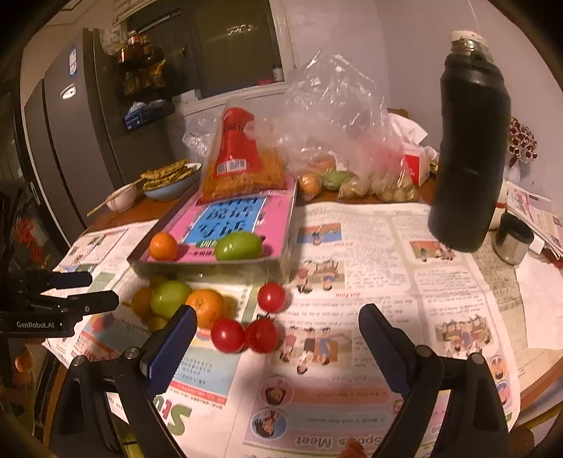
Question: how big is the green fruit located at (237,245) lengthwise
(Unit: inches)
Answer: 2.0 inches

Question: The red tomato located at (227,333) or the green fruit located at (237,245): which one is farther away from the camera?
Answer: the green fruit

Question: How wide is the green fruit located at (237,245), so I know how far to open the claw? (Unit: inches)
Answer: 1.2 inches

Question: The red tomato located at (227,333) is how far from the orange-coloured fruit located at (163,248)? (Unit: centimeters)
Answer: 15.9 centimeters

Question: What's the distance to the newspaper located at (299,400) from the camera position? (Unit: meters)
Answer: 0.135 meters

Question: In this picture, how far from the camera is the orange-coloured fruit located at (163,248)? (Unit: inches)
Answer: 10.1 inches

